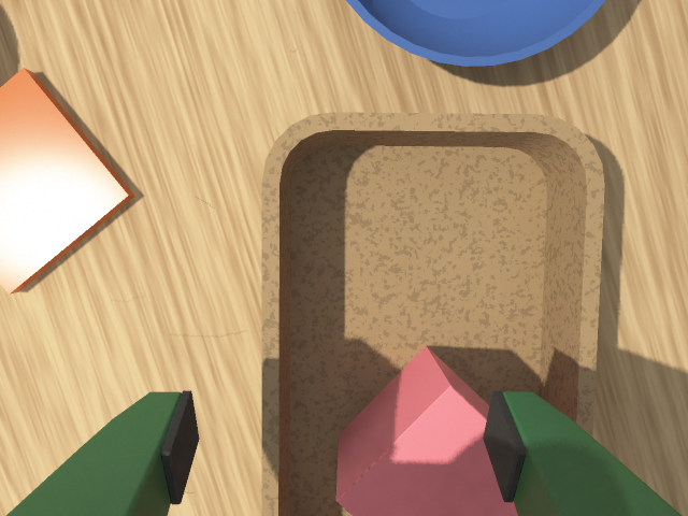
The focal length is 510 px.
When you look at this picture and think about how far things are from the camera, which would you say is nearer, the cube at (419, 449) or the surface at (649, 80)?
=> The cube at (419, 449)
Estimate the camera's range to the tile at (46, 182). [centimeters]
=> About 19.4cm
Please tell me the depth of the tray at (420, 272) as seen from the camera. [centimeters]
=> About 19.8cm
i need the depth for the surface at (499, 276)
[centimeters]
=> About 19.8cm
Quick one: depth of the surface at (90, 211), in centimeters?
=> About 19.5cm
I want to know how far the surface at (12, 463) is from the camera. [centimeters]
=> About 20.8cm
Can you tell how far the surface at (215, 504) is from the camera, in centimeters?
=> About 20.9cm
